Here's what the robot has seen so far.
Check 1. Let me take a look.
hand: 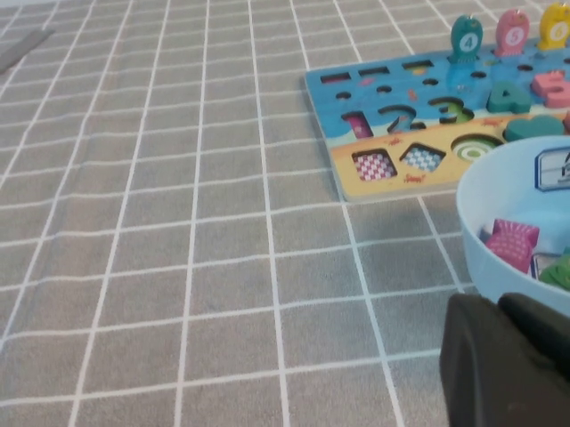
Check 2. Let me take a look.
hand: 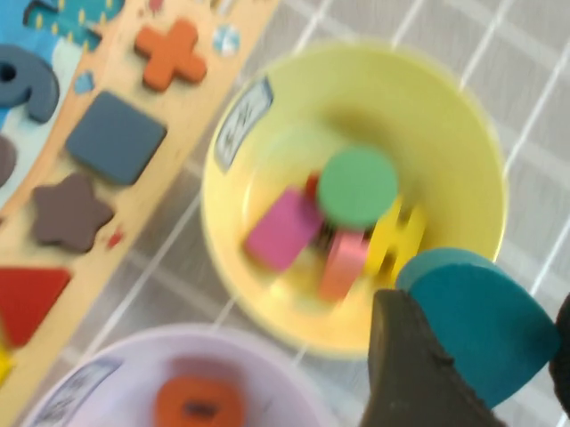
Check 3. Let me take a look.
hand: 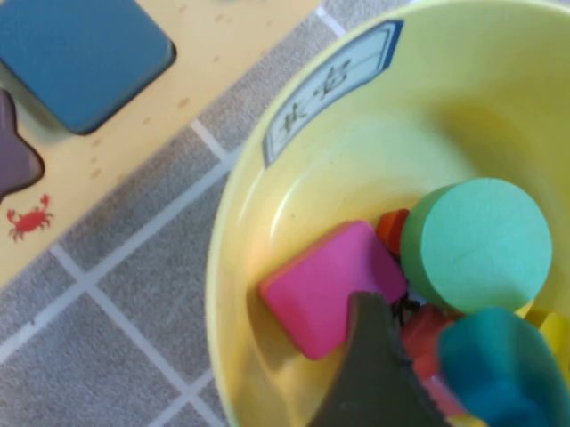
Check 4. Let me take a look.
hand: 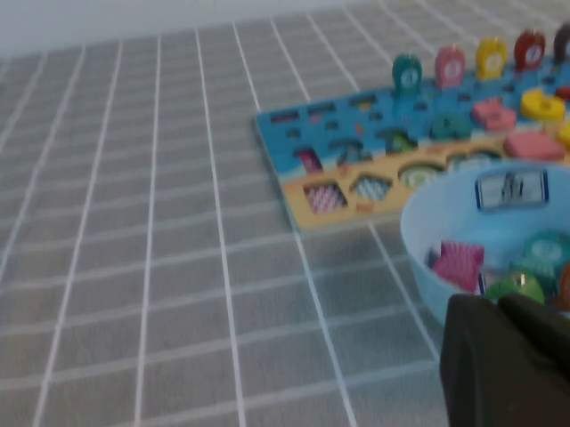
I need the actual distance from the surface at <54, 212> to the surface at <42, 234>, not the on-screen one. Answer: 0.027 metres.
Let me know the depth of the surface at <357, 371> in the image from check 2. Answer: 0.245 metres.
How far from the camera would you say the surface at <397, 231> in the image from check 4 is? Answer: 0.337 metres.
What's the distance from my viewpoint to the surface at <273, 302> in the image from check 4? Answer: 0.299 metres.
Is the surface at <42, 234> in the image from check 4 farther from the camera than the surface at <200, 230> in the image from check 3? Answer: Yes.
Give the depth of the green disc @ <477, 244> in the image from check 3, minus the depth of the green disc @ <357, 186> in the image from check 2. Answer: -0.103 metres.
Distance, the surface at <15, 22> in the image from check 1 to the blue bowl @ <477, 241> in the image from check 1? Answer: 0.664 metres.
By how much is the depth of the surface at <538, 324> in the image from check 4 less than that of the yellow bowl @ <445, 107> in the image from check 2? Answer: 0.143 metres.
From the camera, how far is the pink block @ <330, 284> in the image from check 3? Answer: 0.143 metres.
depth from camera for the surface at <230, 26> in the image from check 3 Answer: 0.155 metres.
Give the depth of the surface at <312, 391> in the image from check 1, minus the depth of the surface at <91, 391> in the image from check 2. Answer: 0.040 metres.
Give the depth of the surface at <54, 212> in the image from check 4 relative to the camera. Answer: 0.402 metres.
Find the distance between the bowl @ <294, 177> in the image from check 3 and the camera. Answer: 0.151 metres.
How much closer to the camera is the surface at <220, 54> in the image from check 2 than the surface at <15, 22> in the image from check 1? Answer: 0.411 metres.
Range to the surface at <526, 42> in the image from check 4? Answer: 0.499 metres.
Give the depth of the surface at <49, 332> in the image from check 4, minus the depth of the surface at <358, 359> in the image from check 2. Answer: 0.054 metres.
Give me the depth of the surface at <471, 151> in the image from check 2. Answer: 0.239 metres.
